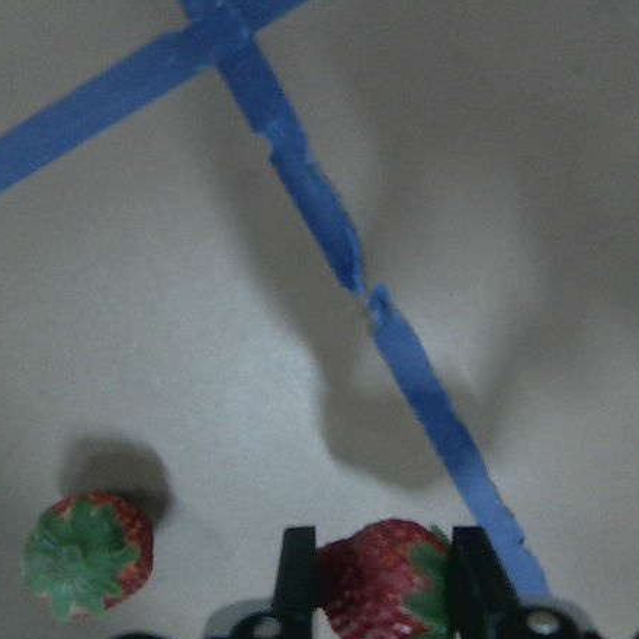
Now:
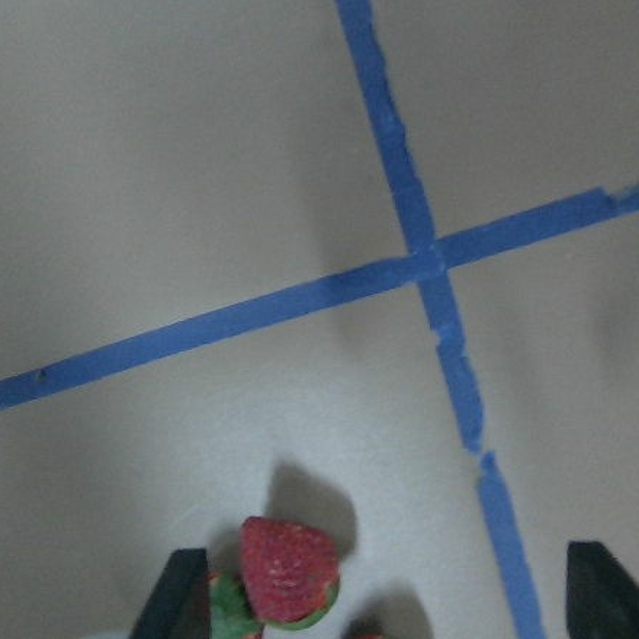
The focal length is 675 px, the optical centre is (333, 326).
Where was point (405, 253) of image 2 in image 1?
[185, 22]
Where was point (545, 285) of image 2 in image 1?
[397, 28]
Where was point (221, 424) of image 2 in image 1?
[25, 316]
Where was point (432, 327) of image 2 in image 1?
[253, 127]
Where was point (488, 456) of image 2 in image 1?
[370, 289]
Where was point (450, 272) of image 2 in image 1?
[259, 37]
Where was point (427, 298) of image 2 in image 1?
[236, 85]
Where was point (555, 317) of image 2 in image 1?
[421, 75]
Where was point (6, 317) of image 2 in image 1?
out of view
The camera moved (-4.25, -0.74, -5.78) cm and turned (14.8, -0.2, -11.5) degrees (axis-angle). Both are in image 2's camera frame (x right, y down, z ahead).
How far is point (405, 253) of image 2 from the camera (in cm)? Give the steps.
Same point in image 1: (185, 22)
Lens distortion: small
Without the rotation = (185, 22) rotated by (-14.8, 0.2, 11.5) degrees = (241, 192)
Disparity in x = 241 - 405 = -164 px
Pixels from centre = 241 - 333 = -92 px
Depth = (focal length * move right - pixels from centre * move ahead) / disparity = (675 * (-4.25) - (-92) * (-5.78)) / (-164) = (-2868.75 - 531.76) / (-164) = -3400.51 / (-164) = 20.7 cm
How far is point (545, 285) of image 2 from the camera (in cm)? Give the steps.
Same point in image 1: (397, 28)
Lens distortion: small
Without the rotation = (397, 28) rotated by (-14.8, 0.2, 11.5) degrees = (432, 235)
Disparity in x = 432 - 545 = -113 px
Pixels from centre = 432 - 333 = 99 px
Depth = (focal length * move right - pixels from centre * move ahead) / disparity = (675 * (-4.25) - 99 * (-5.78)) / (-113) = (-2868.75 - (-572.22)) / (-113) = -2296.53 / (-113) = 20.3 cm
